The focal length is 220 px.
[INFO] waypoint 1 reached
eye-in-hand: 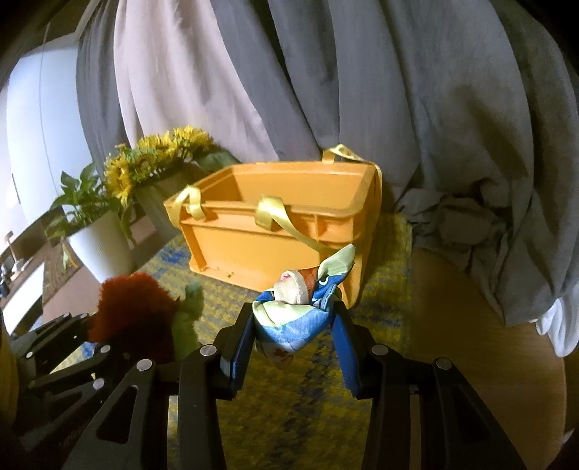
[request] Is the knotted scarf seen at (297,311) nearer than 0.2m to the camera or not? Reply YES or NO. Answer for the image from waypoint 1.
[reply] YES.
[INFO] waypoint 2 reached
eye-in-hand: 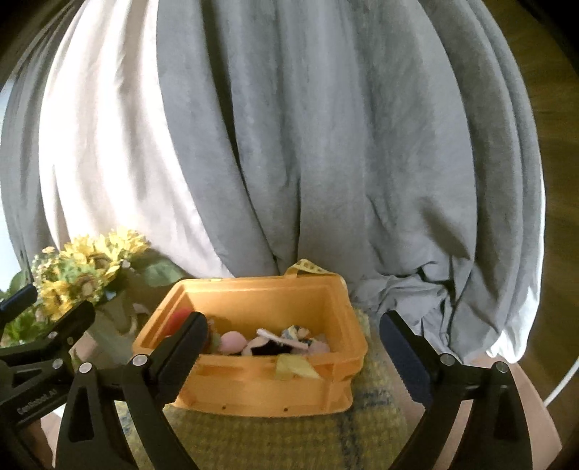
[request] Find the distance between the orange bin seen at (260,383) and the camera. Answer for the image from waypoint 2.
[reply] Approximately 0.240m.
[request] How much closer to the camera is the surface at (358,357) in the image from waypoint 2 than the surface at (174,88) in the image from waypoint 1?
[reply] 0.204m.
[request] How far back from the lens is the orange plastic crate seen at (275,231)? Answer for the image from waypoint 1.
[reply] Approximately 0.234m.
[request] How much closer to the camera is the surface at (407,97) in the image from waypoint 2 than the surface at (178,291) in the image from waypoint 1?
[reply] 0.099m.
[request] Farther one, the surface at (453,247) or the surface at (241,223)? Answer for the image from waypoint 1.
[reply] The surface at (453,247).
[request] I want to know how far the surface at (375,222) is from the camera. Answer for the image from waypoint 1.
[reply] Approximately 0.279m.
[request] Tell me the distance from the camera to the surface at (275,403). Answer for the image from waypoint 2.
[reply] Approximately 0.265m.
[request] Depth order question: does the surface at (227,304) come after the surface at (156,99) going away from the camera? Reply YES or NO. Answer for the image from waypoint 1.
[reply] NO.
